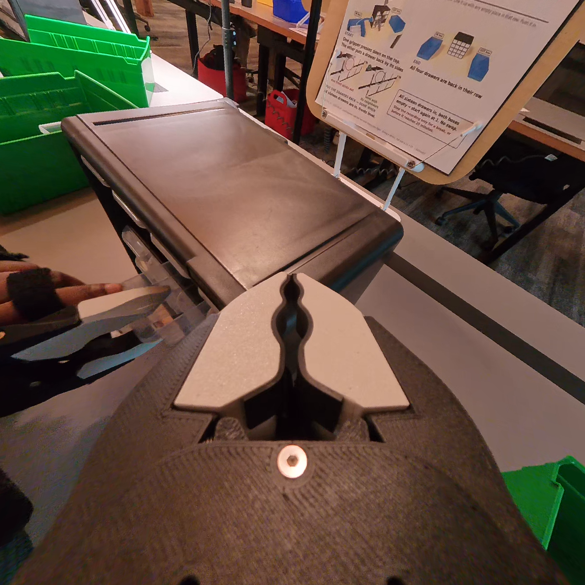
Determine whether the surface at x=184, y=214 or the surface at x=522, y=205 is closer to the camera. the surface at x=184, y=214
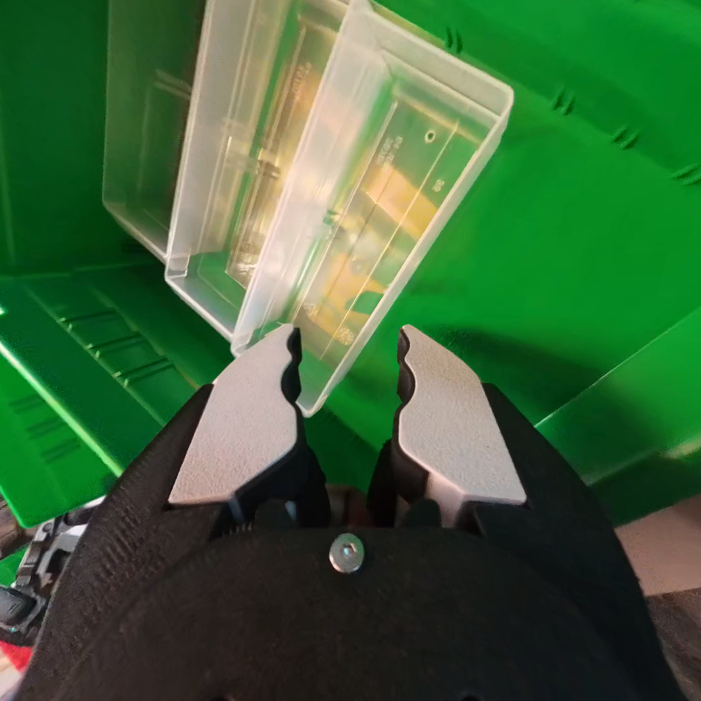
Determine whether the surface at x=687, y=595 or the surface at x=602, y=157 is closer to the camera. the surface at x=602, y=157
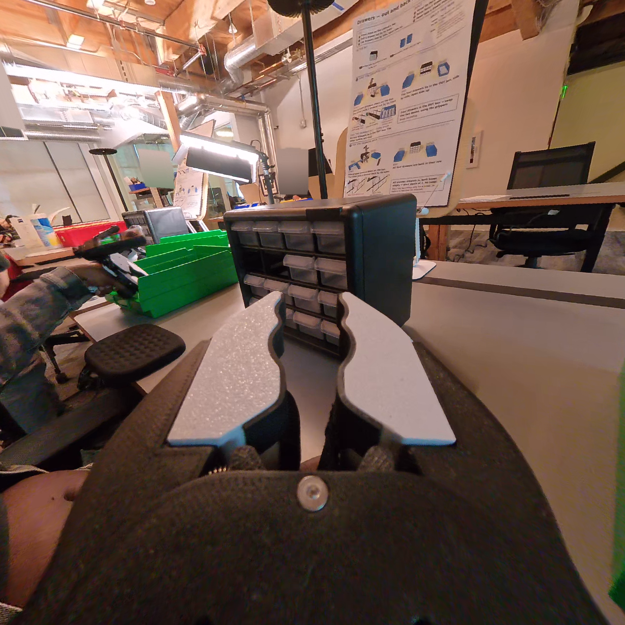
Determine whether the surface at x=552, y=50 or the surface at x=391, y=401 is closer to the camera. the surface at x=391, y=401
